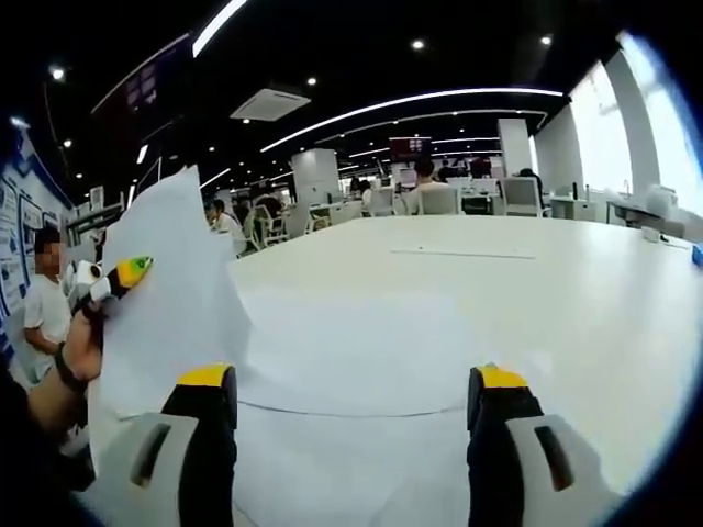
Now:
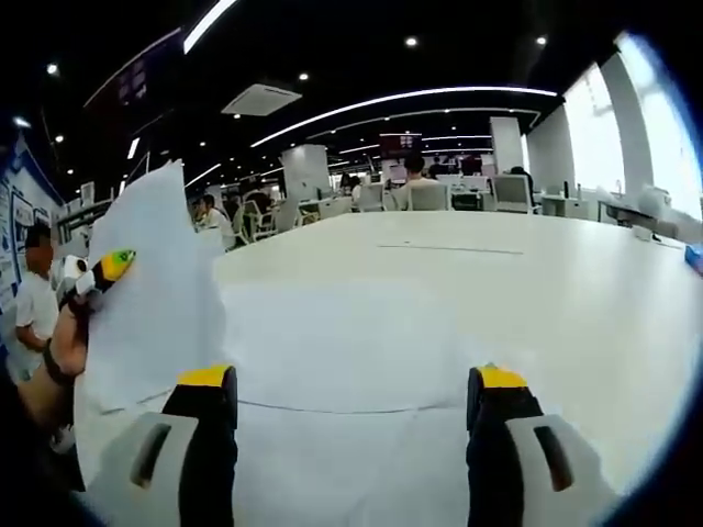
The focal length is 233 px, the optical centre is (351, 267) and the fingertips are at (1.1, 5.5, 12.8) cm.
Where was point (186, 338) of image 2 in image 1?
[207, 345]
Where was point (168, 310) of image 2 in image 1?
[188, 317]
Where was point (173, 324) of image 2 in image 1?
[193, 331]
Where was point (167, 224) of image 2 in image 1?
[184, 230]
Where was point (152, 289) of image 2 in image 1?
[170, 295]
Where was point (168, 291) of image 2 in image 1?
[188, 298]
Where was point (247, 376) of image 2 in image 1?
[264, 380]
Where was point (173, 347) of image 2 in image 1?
[192, 354]
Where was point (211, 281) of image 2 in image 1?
[233, 288]
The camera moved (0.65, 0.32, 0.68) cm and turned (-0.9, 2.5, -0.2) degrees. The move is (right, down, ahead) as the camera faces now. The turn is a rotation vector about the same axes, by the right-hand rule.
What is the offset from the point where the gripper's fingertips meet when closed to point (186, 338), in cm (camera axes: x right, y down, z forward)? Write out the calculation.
Same point in image 1: (207, 345)
Lens distortion: too large to triangulate
Estimated depth ≈ 15.2 cm
Right of the camera ≈ -13.8 cm
Down from the camera ≈ 5.9 cm
From the fingertips = (right, down, depth) - fingertips = (-13.8, 5.9, 15.2) - (1.1, 5.5, 12.8) = (-14.9, 0.4, 2.4) cm
Would the fingertips close on that exact spot? no
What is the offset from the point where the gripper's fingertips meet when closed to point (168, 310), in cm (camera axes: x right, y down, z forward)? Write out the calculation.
Same point in image 1: (188, 317)
Lens distortion: too large to triangulate
Estimated depth ≈ 15.9 cm
Right of the camera ≈ -16.4 cm
Down from the camera ≈ 3.8 cm
From the fingertips = (right, down, depth) - fingertips = (-16.4, 3.8, 15.9) - (1.1, 5.5, 12.8) = (-17.5, -1.7, 3.1) cm
Would the fingertips close on that exact spot? no
